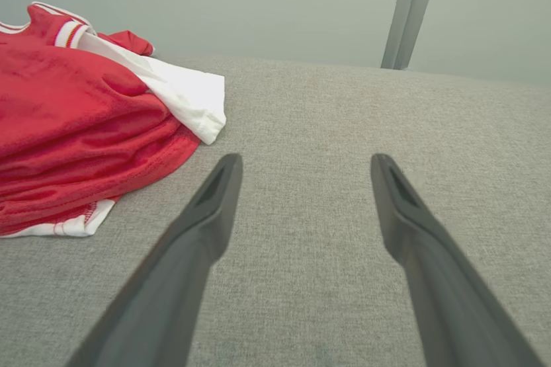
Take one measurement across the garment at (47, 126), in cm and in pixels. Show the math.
Real span ~ 15.0 cm
Endpoints: (11, 237), (83, 19)
Apparent span = sqrt((83 - 11)**2 + (237 - 19)**2) = 230 px
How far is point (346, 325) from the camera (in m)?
0.171
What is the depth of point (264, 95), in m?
0.343
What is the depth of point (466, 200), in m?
0.242
